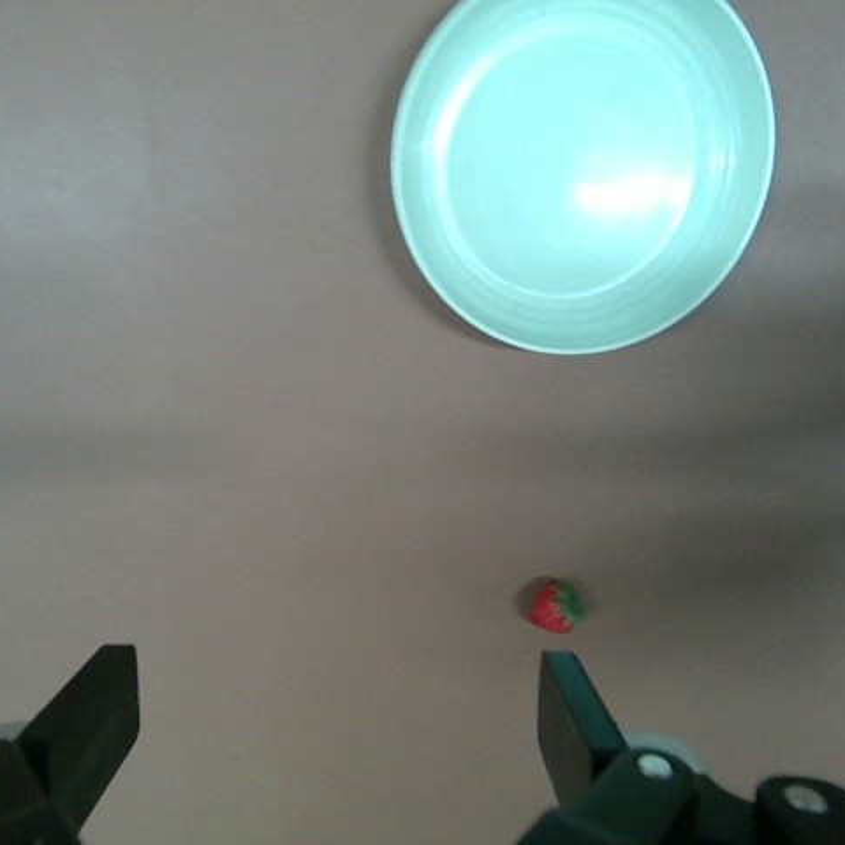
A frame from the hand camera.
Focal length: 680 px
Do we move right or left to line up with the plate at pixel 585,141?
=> right
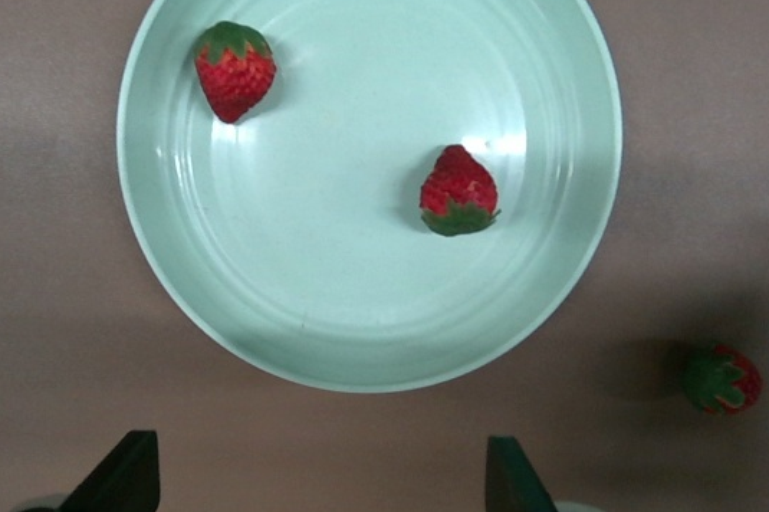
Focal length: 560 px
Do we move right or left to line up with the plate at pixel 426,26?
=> right
